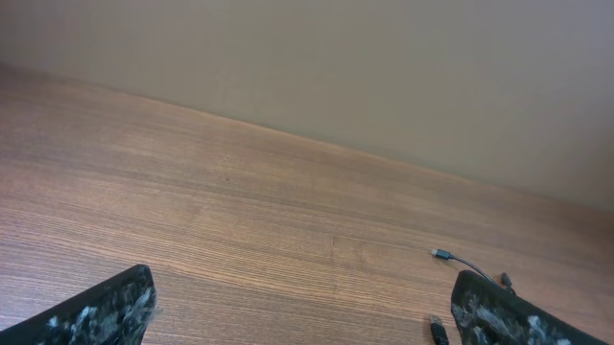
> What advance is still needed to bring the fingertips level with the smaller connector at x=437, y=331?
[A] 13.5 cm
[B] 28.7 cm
[A]
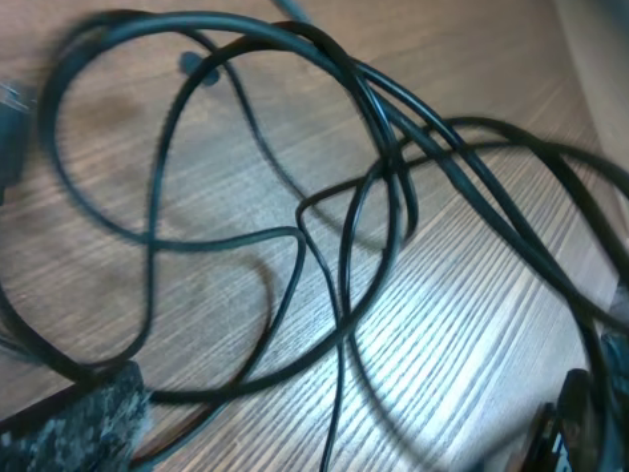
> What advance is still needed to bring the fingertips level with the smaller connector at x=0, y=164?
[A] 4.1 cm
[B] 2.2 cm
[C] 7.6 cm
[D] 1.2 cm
[C]
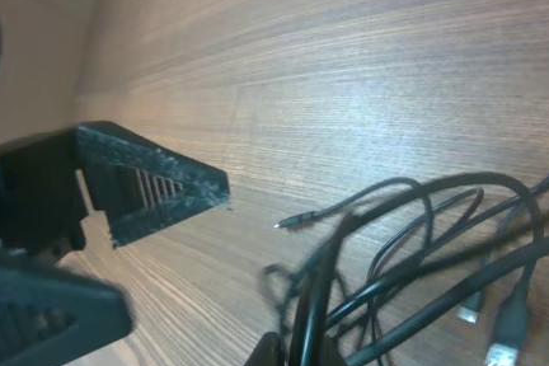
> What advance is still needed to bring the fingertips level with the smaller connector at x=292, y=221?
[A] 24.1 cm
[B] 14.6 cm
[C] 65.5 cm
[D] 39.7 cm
[A]
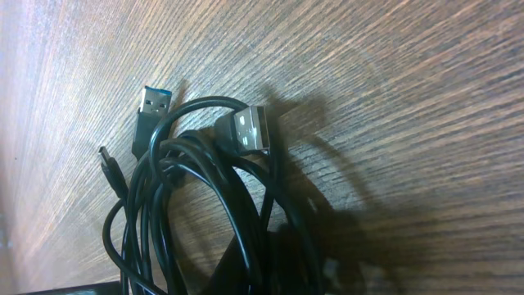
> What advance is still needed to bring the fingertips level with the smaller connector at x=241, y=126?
1.0 cm.
